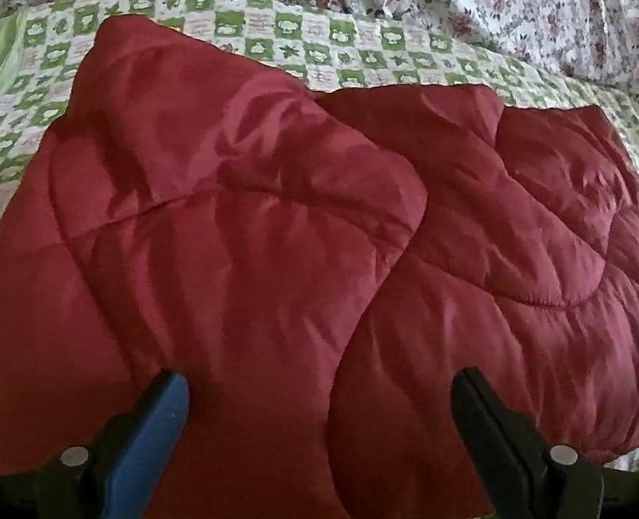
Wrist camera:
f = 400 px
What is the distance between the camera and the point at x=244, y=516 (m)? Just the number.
0.11
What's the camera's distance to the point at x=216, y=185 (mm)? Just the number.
177
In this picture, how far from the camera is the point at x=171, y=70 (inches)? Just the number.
8
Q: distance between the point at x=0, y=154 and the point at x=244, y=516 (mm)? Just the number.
379
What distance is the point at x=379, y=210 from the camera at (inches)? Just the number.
7
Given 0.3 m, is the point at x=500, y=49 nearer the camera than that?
no
